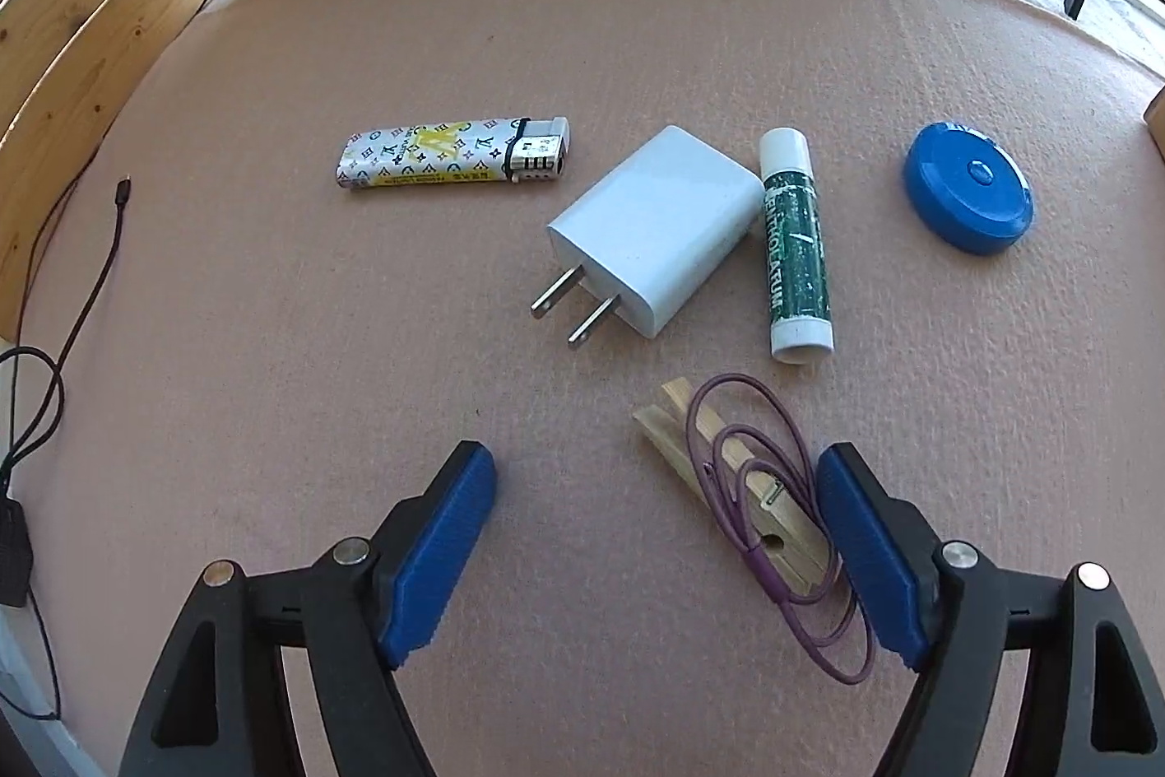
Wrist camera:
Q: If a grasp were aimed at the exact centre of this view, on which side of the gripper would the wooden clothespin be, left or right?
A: right
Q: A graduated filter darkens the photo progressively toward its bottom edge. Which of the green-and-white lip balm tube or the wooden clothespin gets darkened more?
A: the wooden clothespin
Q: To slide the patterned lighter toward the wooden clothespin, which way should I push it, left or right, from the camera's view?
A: right
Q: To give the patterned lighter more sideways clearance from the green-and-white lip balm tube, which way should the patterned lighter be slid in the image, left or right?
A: left
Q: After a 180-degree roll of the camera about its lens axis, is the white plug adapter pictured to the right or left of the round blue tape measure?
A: right
